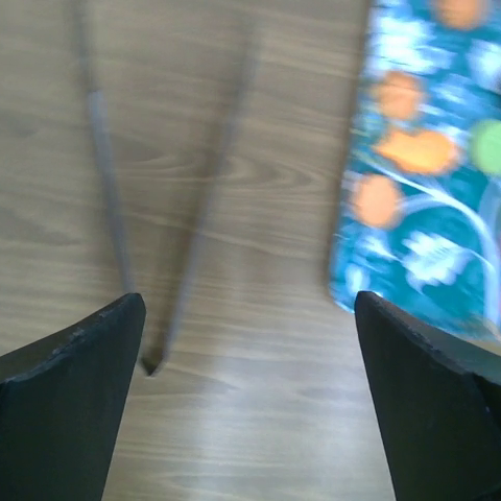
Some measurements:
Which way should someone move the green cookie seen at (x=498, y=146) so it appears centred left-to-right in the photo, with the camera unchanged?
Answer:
left
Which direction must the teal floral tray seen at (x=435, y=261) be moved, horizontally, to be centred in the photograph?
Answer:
left
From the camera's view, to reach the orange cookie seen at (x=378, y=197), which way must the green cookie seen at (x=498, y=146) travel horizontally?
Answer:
left
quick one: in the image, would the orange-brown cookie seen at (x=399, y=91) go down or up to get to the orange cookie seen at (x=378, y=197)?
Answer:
down
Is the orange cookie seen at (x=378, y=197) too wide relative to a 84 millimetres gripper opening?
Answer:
No
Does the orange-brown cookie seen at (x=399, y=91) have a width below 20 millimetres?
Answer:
No
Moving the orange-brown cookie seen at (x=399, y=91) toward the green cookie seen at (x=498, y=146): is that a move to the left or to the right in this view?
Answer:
right
